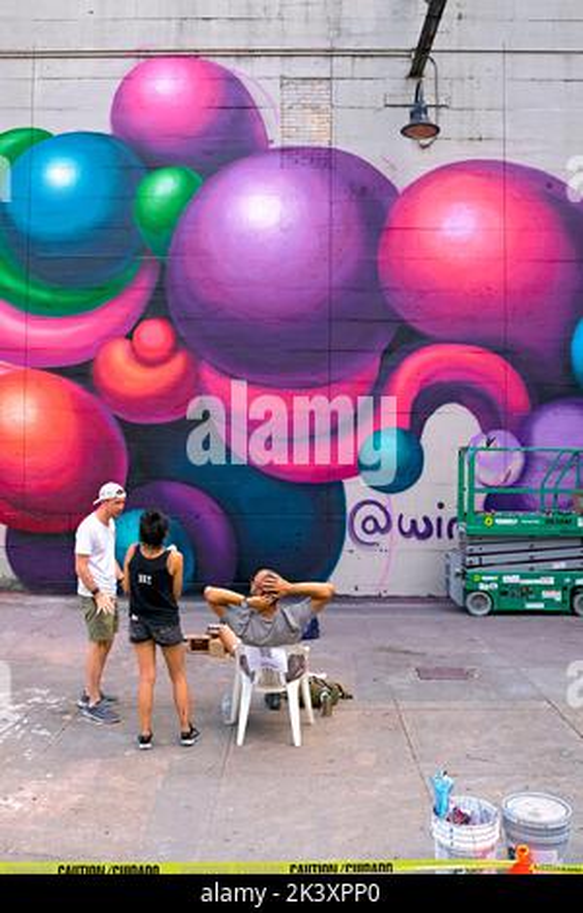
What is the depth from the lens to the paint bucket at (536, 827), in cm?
358.8
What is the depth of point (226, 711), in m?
6.551
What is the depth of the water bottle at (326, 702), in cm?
657.8
